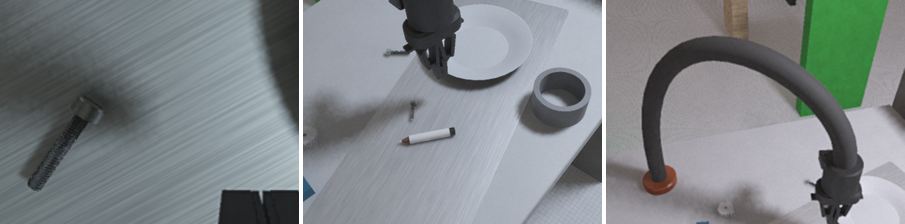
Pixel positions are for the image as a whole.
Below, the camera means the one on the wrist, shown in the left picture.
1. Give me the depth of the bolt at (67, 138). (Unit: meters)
It's roughly 0.188 m from the lens.
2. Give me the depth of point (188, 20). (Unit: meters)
It's roughly 0.184 m from the lens.
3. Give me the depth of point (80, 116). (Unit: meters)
It's roughly 0.183 m from the lens.
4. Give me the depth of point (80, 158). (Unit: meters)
It's roughly 0.198 m from the lens.
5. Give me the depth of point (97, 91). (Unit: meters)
It's roughly 0.192 m from the lens.
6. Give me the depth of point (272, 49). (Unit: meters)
It's roughly 0.183 m from the lens.
